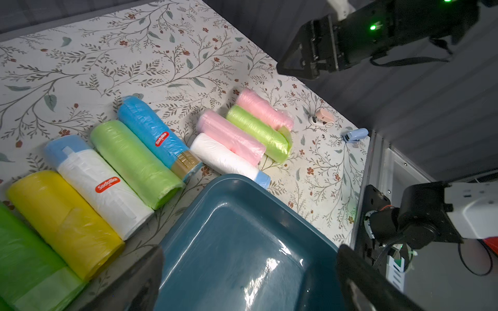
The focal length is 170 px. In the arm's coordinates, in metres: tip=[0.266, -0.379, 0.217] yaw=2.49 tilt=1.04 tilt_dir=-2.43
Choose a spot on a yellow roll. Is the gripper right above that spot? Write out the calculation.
Yellow roll: pixel (62, 220)
Where the gripper would land: (204, 260)
Offset right in the image ≈ -0.164 m
Offset up in the image ≈ 0.033 m
Image right, in the arm's axes = (cos(yaw), sin(yaw)) = (cos(2.49), sin(2.49)) = (-0.795, 0.606)
Image up, in the arm's axes = (-sin(yaw), cos(yaw)) = (-0.606, -0.795)
Move = offset right × image right + offset up × image up = -0.164 × (-0.795, 0.606) + 0.033 × (-0.606, -0.795) = (0.110, -0.126) m
Goal = tip + move = (0.266, -0.379) + (0.110, -0.126) = (0.376, -0.505) m
Distance to move = √(0.110² + (-0.126)²) = 0.167 m
Lined up (within 0.02 m)? 0.167 ≥ 0.02, so no
